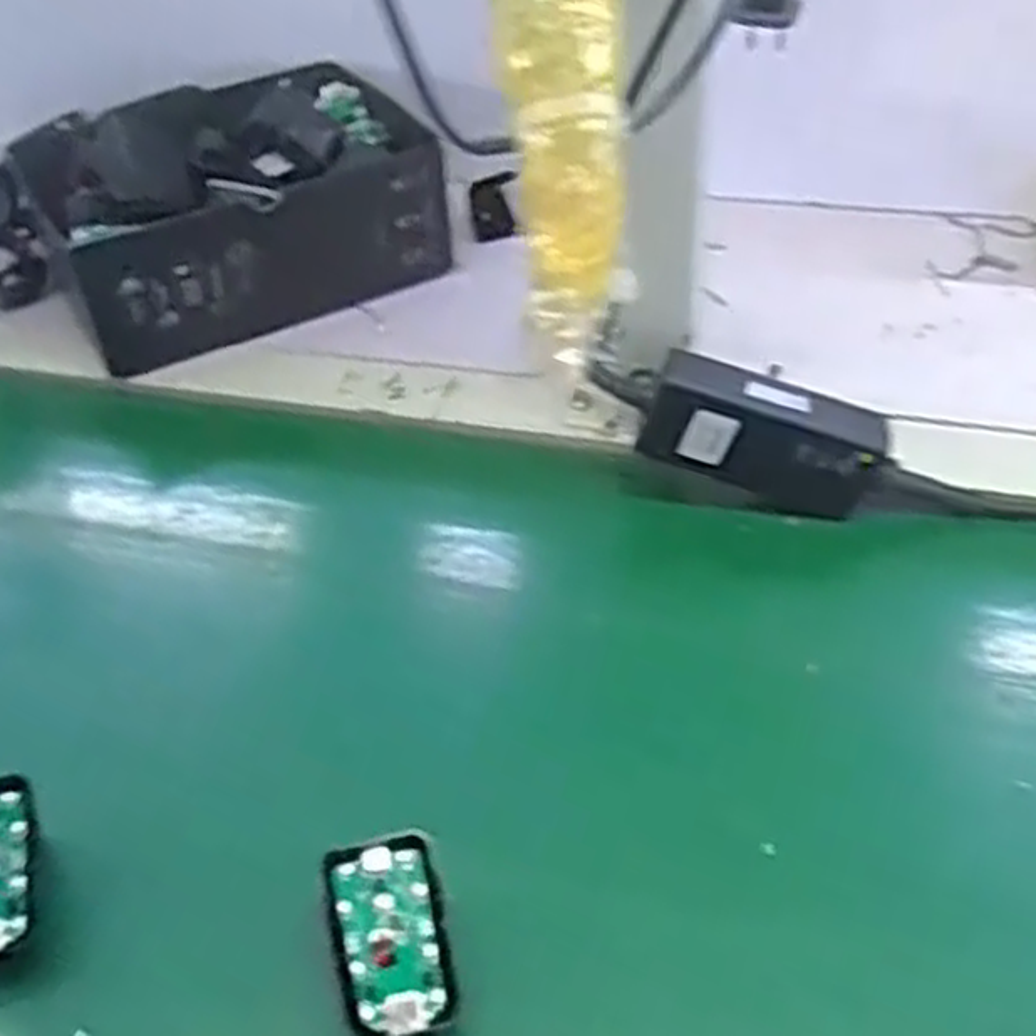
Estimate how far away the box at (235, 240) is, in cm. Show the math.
Opposite edges: (60, 259), (437, 138)
Actual size ≈ 25.2 cm
Size in the image = sqrt((437 - 60)^2 + (259 - 138)^2) = 396 px
Focal length ≈ 1220 px
Depth = focal length * actual size / size in the image = 1220 * 25.2 / 396 = 77.6 cm
